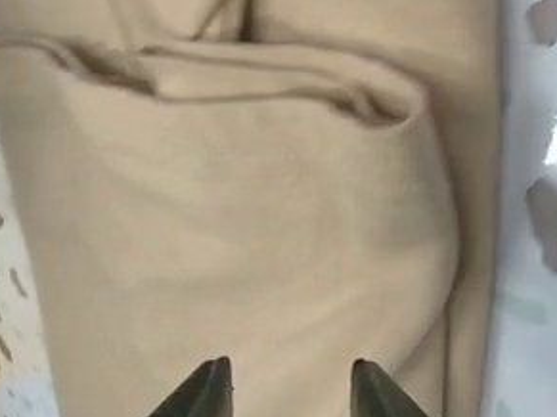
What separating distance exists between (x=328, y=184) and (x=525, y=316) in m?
0.057

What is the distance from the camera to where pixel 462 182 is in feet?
0.552

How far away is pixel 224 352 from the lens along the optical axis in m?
0.267

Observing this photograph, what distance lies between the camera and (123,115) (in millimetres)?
232

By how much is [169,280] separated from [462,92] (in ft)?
0.495

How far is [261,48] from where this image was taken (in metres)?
0.190

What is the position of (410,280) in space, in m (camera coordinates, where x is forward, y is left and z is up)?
(0.186, -0.033, -0.018)

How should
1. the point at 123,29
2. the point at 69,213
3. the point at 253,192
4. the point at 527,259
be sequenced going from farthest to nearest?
the point at 69,213 → the point at 123,29 → the point at 253,192 → the point at 527,259

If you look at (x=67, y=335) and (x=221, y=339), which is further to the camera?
(x=67, y=335)

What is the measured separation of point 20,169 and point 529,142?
0.260 m

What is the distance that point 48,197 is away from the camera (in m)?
0.338

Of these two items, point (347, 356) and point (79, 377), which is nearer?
point (347, 356)

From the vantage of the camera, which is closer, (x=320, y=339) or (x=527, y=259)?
(x=527, y=259)

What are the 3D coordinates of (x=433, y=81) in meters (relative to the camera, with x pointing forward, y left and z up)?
(0.163, -0.033, 0.027)

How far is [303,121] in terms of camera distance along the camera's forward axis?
181mm

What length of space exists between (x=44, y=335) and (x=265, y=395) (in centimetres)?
18.4

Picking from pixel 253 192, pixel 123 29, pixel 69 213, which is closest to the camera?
pixel 253 192

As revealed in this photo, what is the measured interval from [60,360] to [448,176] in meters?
0.281

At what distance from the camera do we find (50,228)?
0.345 metres

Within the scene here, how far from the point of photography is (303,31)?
0.635ft

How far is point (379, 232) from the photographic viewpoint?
0.595 ft

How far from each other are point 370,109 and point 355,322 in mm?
69

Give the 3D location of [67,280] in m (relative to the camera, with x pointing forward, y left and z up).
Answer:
(0.349, 0.097, -0.034)
